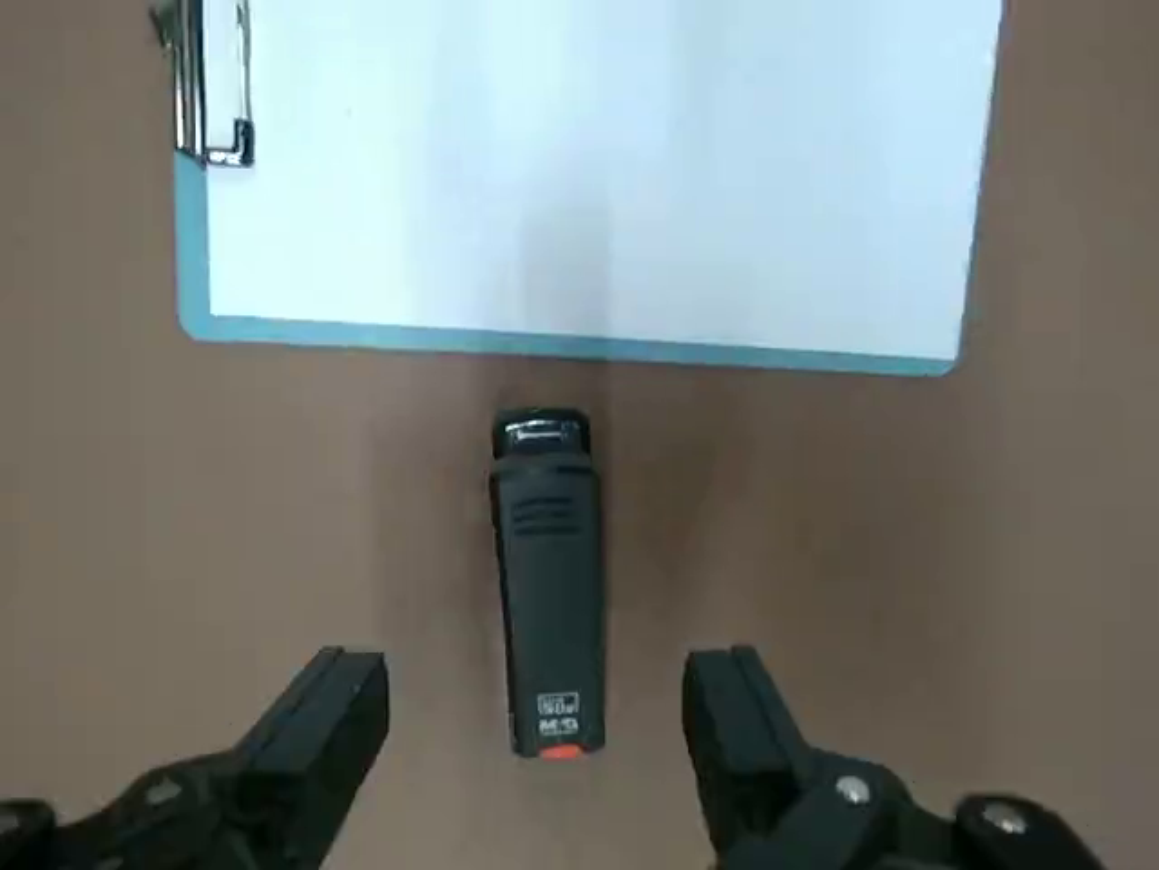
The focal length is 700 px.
Between the stapler and the paper, the one that comes first in depth is the stapler.
The breadth of the stapler is about 3 cm.
In this image, the depth of the metal clip is roughly 25 cm.
Judging from the image, the stapler is about 12 cm long.
